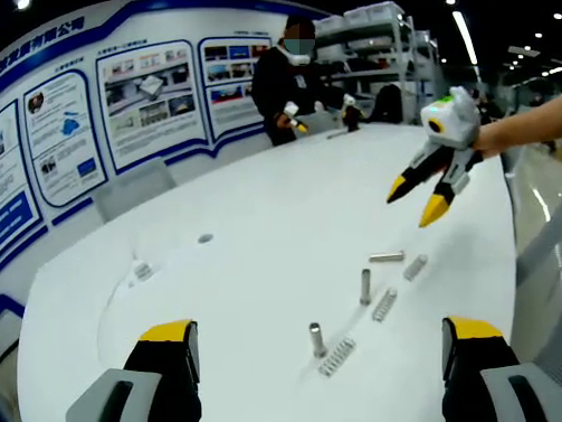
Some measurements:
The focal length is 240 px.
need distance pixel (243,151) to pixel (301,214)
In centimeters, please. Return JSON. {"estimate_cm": 215.2}
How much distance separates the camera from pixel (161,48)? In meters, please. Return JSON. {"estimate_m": 1.600}
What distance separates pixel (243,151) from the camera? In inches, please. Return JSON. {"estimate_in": 100.4}
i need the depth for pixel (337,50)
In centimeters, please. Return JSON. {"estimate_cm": 294.0}
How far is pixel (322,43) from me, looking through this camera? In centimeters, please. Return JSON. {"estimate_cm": 248.3}
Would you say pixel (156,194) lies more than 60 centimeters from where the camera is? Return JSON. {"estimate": true}
